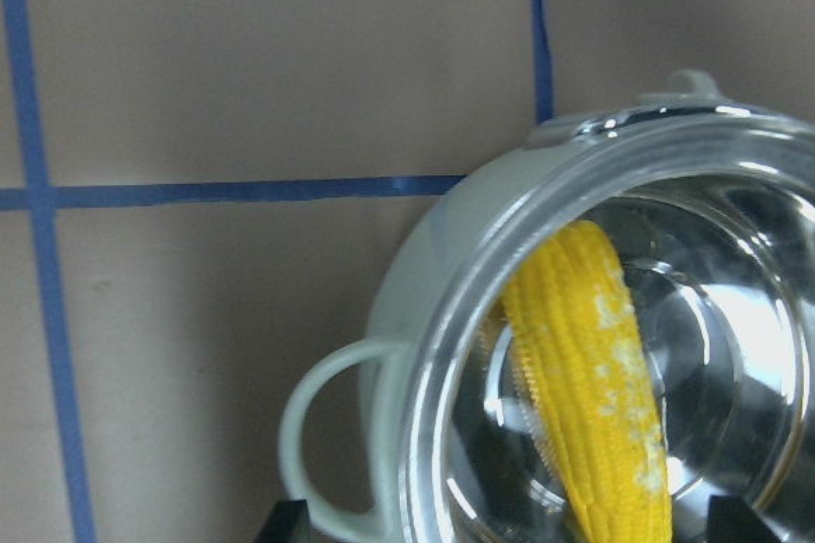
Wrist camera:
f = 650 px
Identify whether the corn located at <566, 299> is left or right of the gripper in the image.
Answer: Right
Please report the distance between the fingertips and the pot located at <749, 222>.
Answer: About 22.0 centimeters
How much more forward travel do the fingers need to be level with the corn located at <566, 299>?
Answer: About 11.4 centimeters
